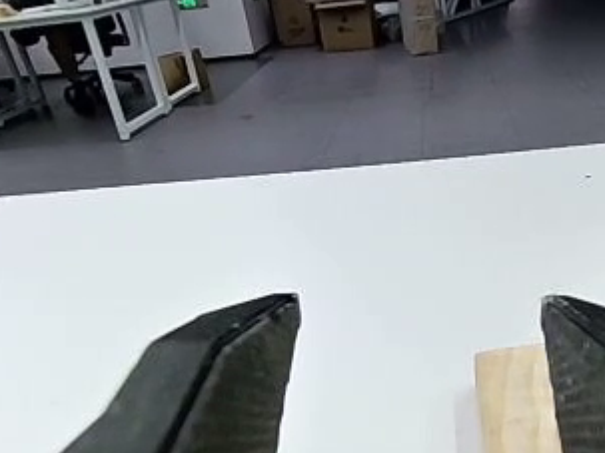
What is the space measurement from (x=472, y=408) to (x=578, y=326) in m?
0.196

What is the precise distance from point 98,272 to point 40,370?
0.366ft

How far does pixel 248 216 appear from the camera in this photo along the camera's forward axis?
0.501 meters

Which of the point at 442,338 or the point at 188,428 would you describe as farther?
the point at 442,338

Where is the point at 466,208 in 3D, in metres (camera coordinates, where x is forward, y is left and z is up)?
(0.440, -0.121, 0.014)

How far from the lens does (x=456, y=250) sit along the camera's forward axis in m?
0.386

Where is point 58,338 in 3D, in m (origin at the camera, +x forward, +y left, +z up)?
(0.389, 0.139, -0.067)

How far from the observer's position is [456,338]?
0.984ft

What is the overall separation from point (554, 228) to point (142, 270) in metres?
0.284

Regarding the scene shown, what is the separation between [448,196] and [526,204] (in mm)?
63

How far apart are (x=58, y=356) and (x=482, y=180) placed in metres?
0.320

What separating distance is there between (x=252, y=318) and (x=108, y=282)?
14.93 inches

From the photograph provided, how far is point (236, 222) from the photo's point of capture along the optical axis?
1.631ft

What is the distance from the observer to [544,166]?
48.3cm

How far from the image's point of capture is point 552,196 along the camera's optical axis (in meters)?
0.429

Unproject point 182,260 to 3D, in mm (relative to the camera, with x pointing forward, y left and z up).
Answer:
(454, 82, -25)

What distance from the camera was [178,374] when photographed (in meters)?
0.069

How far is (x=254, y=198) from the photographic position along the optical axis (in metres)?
0.535

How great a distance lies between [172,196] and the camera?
574 mm
